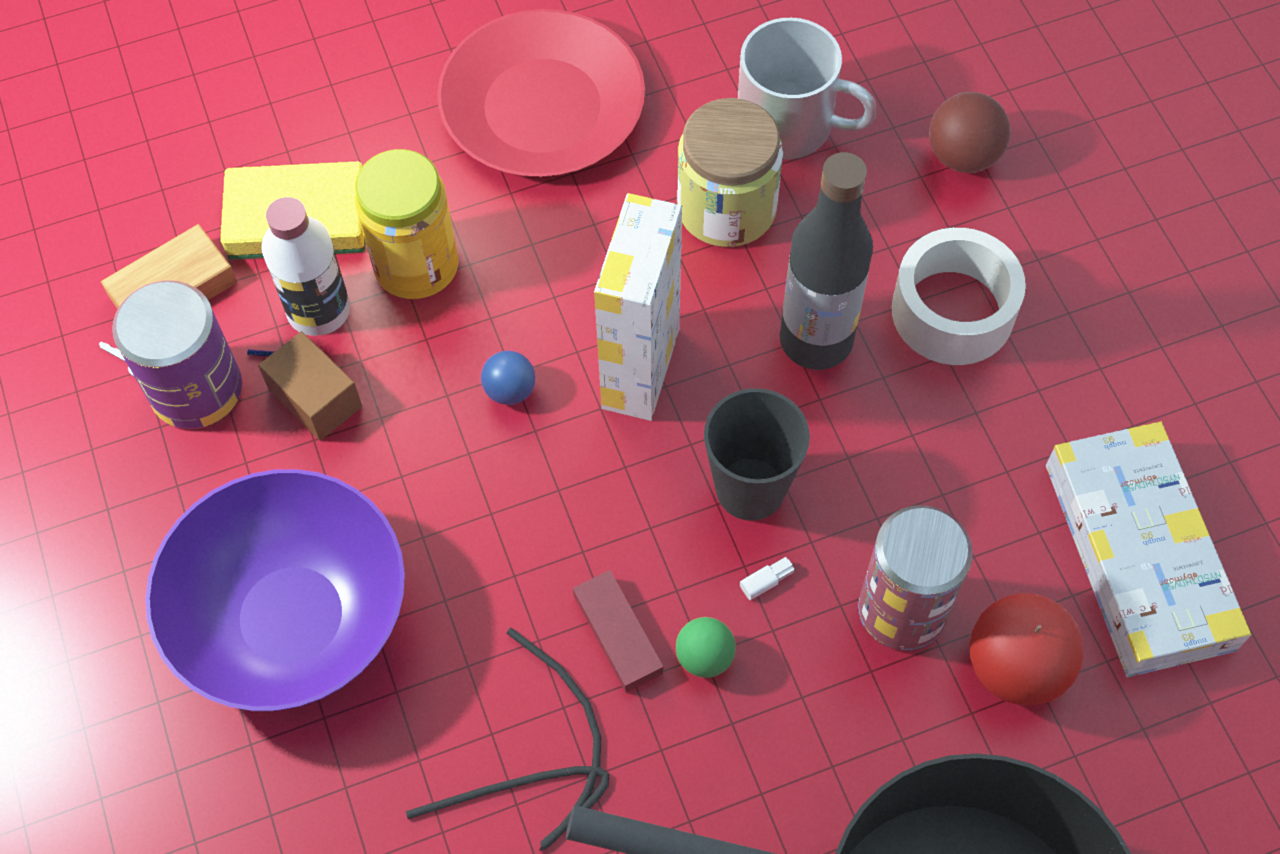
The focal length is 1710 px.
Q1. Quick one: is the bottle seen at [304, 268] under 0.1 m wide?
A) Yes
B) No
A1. A

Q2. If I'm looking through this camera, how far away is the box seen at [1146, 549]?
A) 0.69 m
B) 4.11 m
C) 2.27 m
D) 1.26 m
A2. D

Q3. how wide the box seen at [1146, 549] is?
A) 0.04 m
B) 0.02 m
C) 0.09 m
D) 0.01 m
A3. C

